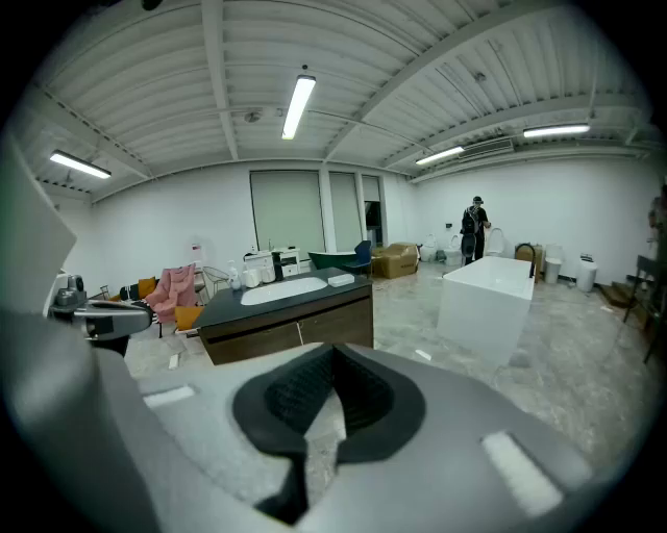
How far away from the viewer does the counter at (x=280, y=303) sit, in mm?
Roughly 608 mm.
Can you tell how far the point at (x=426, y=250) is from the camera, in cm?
Roughly 422.3 cm.
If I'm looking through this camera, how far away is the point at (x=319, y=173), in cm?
Roughly 340.6 cm.
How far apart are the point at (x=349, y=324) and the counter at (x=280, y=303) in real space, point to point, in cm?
Roughly 34.2 cm.
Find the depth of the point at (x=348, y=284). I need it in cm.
Roughly 75.9 cm.
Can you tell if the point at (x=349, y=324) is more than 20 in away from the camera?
Yes.
